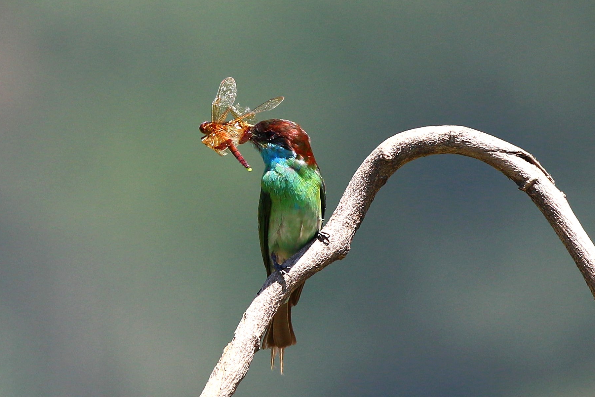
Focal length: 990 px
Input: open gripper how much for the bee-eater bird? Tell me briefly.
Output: The real width of the bee-eater bird is roughly 51 millimetres.
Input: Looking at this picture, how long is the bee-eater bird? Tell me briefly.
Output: Tip to tip, the bee-eater bird measures about 201 millimetres.
